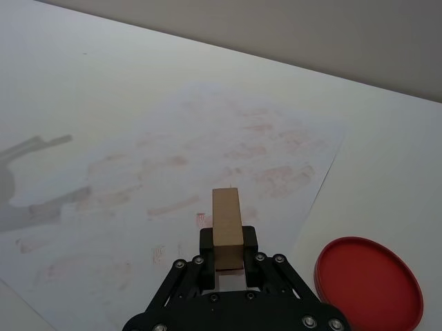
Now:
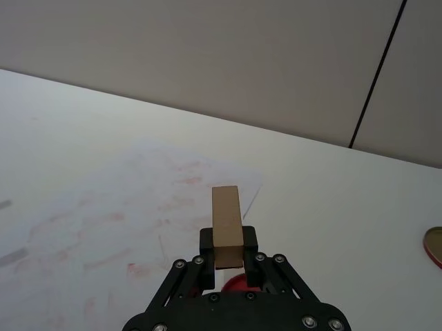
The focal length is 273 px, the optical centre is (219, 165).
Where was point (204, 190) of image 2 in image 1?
[275, 139]
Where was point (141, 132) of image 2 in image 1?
[198, 74]
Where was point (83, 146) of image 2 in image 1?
[136, 85]
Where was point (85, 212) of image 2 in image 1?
[144, 154]
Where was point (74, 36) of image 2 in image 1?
out of view
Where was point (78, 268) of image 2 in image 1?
[141, 213]
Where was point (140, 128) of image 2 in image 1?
[196, 69]
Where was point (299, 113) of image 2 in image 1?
[389, 57]
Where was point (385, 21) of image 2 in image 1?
out of view
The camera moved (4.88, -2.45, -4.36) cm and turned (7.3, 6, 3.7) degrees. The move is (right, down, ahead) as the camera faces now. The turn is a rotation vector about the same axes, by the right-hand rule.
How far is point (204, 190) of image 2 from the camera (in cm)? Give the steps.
Match in image 1: (275, 139)
Lens distortion: small
With the camera's turn undone = (275, 139) rotated by (-7.3, -6, -3.7) degrees = (245, 171)
Parallax in x = 245 - 204 = 41 px
Pixels from centre = 245 - 219 = 26 px
Depth = (focal length × move right - pixels from centre × move ahead) / parallax = (273 × 4.88 - 26 × (-4.36)) / 41 = (1332.24 - (-113.36)) / 41 = 1445.6 / 41 = 35.3 cm
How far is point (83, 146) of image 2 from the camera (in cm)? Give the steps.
Match in image 1: (136, 85)
Lens distortion: small
With the camera's turn undone = (136, 85) rotated by (-7.3, -6, -3.7) degrees = (102, 126)
Parallax in y = 126 - 146 = -20 px
Pixels from centre = 126 - 165 = -39 px
Depth = (focal length × move down - pixels from centre × move ahead) / parallax = (273 × (-2.45) - (-39) × (-4.36)) / (-20) = (-668.85 - 170.04) / (-20) = -838.89 / (-20) = 41.9 cm
